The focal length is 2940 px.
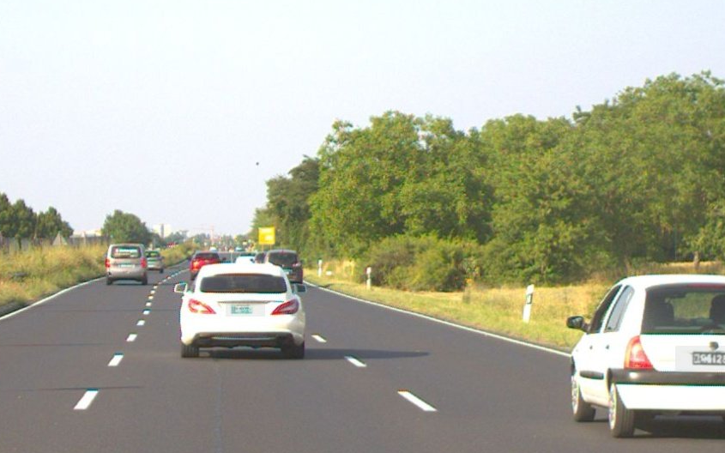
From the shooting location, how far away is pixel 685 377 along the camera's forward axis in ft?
78.5

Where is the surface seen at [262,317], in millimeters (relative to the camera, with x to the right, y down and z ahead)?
(-1438, 1315, 42489)

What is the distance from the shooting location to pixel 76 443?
932 inches

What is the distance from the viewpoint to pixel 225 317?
4252 centimetres

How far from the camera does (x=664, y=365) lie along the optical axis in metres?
24.2

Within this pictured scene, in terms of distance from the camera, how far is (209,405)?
29.5 metres

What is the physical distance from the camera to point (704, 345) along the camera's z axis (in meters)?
24.2

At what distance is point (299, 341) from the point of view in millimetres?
42755

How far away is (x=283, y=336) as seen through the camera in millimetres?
42638

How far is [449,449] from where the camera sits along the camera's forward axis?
23.4 meters
